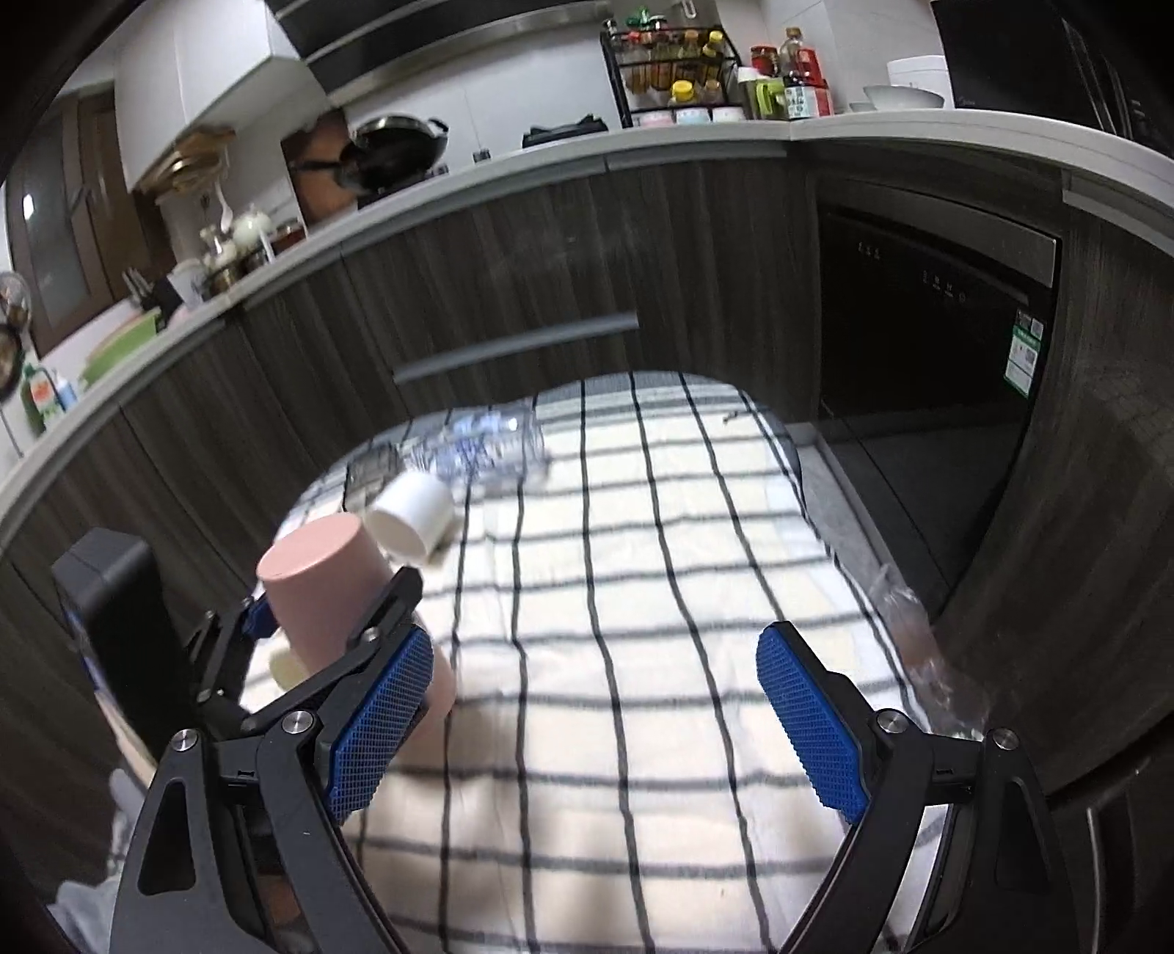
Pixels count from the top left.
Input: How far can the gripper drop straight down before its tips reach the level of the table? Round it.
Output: 14 centimetres
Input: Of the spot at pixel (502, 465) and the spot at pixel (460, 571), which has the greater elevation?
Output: the spot at pixel (502, 465)
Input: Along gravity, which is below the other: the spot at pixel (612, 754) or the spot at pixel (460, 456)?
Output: the spot at pixel (612, 754)
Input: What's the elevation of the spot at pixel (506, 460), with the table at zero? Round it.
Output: 4 centimetres
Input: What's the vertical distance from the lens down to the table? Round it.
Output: 25 centimetres
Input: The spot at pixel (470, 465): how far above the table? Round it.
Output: 4 centimetres
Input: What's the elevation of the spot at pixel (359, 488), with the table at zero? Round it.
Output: 5 centimetres
